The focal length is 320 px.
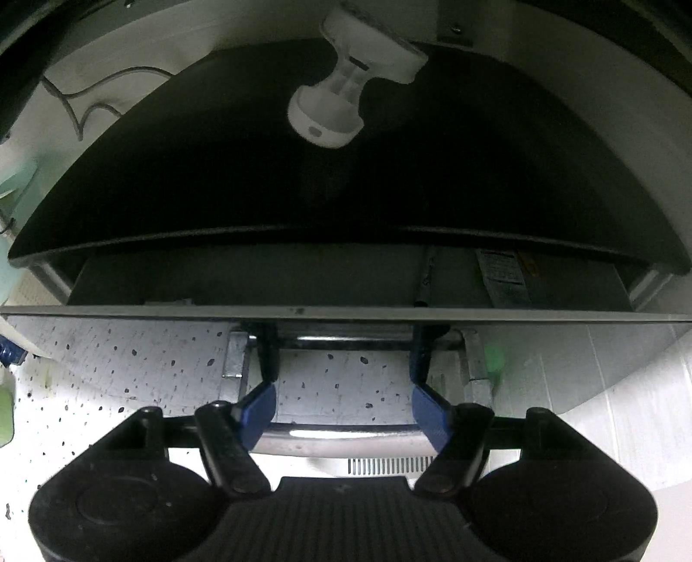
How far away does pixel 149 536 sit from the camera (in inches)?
1.42

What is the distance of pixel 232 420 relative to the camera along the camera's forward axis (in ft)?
0.289

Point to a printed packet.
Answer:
(504, 277)

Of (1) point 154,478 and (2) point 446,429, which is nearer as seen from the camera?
(1) point 154,478

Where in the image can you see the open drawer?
(303, 277)

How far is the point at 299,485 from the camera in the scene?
56 mm

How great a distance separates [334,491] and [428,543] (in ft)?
0.070

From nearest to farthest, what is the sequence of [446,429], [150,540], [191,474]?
1. [150,540]
2. [191,474]
3. [446,429]

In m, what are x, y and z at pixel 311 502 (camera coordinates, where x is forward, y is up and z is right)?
(0.052, -0.035, -0.007)

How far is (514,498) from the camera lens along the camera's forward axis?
0.048 meters

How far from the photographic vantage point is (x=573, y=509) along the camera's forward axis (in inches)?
1.60

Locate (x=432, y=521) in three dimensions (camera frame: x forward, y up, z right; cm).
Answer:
(4.6, -3.6, 1.5)

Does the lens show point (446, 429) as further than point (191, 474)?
Yes

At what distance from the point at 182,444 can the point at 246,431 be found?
0.022m

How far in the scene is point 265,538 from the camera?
1.63 inches

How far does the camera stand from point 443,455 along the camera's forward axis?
6.7 cm

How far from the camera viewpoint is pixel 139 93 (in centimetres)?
37.4

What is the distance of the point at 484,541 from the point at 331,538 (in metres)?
0.025

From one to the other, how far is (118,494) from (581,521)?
3.46 inches
